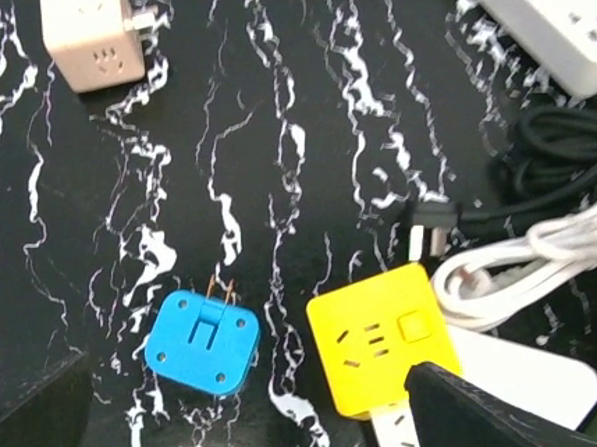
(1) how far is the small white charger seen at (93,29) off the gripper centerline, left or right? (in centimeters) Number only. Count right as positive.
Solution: -11.5
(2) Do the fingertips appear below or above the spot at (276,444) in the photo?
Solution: above
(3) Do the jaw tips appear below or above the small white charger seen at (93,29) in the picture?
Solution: below
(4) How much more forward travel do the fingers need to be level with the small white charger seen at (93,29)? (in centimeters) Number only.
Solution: 29.8
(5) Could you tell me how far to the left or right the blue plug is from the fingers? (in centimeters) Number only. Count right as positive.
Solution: -3.6
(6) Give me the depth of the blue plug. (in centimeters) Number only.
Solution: 33.5
